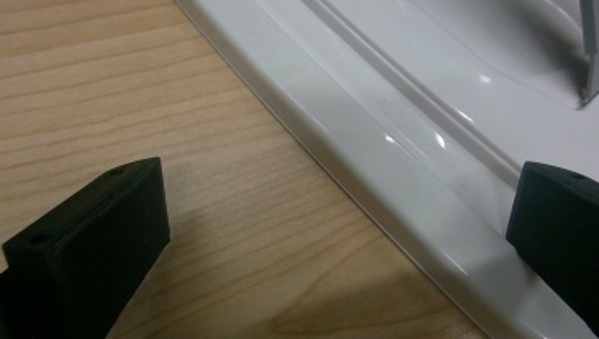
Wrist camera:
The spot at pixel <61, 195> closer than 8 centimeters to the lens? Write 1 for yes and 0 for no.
0
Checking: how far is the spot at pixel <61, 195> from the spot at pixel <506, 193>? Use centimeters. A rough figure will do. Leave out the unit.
13
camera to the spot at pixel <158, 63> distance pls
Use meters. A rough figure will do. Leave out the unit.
0.13
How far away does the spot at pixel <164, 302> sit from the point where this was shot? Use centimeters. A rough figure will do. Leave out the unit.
10
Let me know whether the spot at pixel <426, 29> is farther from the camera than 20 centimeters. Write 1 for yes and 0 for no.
0
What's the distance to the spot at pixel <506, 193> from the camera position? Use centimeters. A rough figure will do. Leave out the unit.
9
